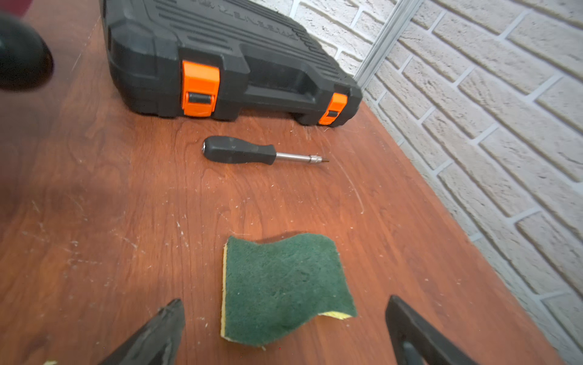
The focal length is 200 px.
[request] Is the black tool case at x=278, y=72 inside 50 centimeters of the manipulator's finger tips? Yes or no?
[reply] Yes
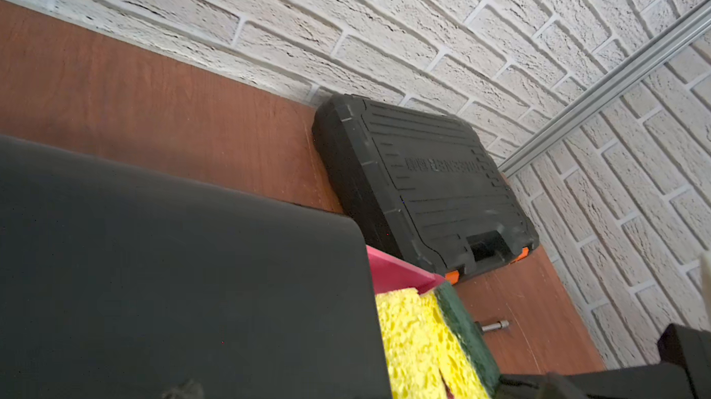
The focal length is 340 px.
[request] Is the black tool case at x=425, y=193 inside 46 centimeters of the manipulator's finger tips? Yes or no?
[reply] Yes
